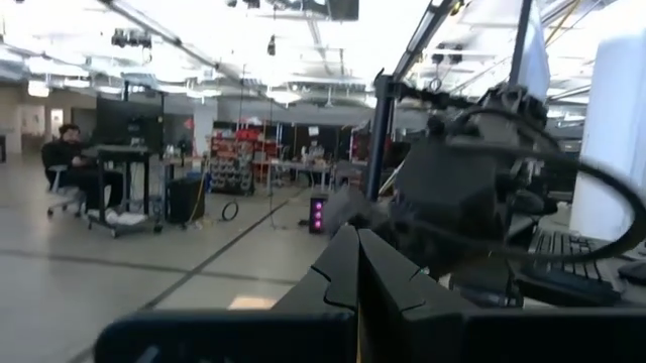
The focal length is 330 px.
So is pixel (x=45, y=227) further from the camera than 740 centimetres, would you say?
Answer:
nope
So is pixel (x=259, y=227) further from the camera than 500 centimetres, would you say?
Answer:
nope
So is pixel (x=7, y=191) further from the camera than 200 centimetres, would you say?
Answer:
yep
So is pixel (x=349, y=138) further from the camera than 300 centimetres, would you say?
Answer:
yep
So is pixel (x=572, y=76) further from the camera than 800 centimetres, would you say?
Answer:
nope
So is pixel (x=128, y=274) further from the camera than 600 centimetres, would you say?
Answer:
nope
